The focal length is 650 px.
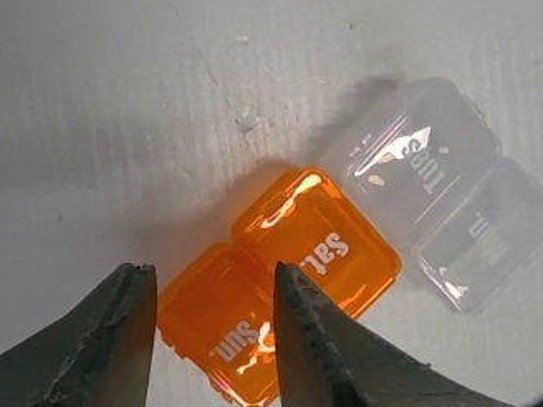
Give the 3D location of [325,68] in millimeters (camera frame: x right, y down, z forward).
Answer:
(15, -38, 184)

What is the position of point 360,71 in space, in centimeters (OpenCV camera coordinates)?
(2.5, -3.7, 18.7)

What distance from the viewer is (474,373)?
21.2 cm

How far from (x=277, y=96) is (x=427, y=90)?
4.0 cm

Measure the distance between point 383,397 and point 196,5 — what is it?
12.6cm

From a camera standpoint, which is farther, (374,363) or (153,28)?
(153,28)

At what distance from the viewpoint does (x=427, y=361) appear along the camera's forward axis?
8.15 inches

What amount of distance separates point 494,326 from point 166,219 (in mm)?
110

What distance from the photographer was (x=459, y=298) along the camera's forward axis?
0.206 meters

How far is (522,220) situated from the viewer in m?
0.208

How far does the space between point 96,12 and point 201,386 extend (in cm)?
10.9

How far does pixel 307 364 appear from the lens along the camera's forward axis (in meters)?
0.097

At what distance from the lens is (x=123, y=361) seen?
11.1cm

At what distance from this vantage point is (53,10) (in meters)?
0.162

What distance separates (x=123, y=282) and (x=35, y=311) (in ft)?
0.201

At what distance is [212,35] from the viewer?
0.174 meters

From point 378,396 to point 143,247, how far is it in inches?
4.44

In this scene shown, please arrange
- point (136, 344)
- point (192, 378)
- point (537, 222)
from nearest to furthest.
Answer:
point (136, 344) → point (192, 378) → point (537, 222)

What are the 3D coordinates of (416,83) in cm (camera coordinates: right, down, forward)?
(3.8, -3.2, 17.7)

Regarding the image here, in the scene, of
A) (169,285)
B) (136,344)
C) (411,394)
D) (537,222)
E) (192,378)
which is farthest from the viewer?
(537,222)

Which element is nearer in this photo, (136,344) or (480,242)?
(136,344)

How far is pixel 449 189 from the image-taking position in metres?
0.177
